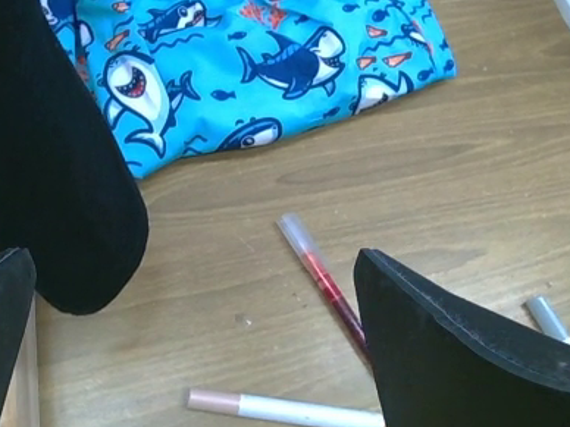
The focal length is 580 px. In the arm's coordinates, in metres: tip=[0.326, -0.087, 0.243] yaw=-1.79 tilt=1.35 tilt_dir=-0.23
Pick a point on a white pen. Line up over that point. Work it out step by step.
White pen: at (228, 404)
Where the gripper would land: (186, 390)
Error right in the image ~ 0.024 m
Error up in the image ~ -0.008 m
Image right, in the arm's axes = (cos(yaw), sin(yaw)) = (cos(-1.79), sin(-1.79)) = (-0.217, -0.976)
Image up, in the arm's axes = (-sin(yaw), cos(yaw)) = (0.976, -0.217)
Move = error right * image right + error up * image up = 0.024 * (-0.217, -0.976) + (-0.008) * (0.976, -0.217) = (-0.013, -0.022) m
Goal = tip + move = (0.326, -0.087) + (-0.013, -0.022) = (0.313, -0.109) m
Distance to move = sqrt((-0.013)**2 + (-0.022)**2) = 0.026 m
Lined up already (within 0.02 m)? 0.026 >= 0.02, so no
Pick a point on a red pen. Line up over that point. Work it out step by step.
Red pen: at (290, 225)
Where the gripper would land: (186, 390)
Error right in the image ~ 0.067 m
Error up in the image ~ 0.108 m
Image right, in the arm's axes = (cos(yaw), sin(yaw)) = (cos(-1.79), sin(-1.79)) = (-0.217, -0.976)
Image up, in the arm's axes = (-sin(yaw), cos(yaw)) = (0.976, -0.217)
Move = error right * image right + error up * image up = 0.067 * (-0.217, -0.976) + 0.108 * (0.976, -0.217) = (0.091, -0.089) m
Goal = tip + move = (0.326, -0.087) + (0.091, -0.089) = (0.417, -0.176) m
Distance to move = sqrt(0.091**2 + (-0.089)**2) = 0.127 m
Lined up already (within 0.02 m)? 0.127 >= 0.02, so no
